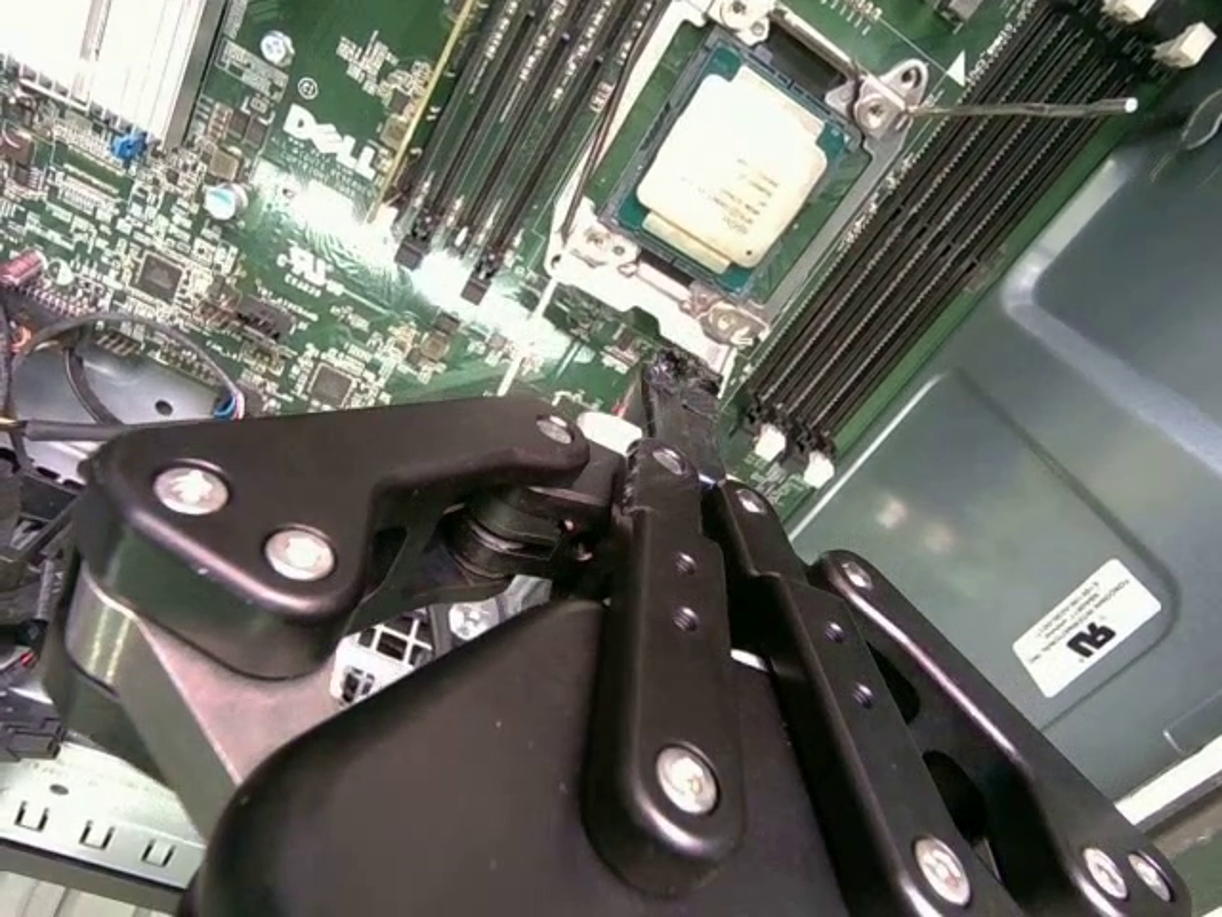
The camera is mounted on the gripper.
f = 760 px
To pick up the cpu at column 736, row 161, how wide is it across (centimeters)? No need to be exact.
A gripper closing on the cpu at column 736, row 161 needs an opening of about 4 cm.

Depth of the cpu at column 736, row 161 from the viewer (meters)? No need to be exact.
In this image, the depth of the cpu at column 736, row 161 is roughly 0.21 m.

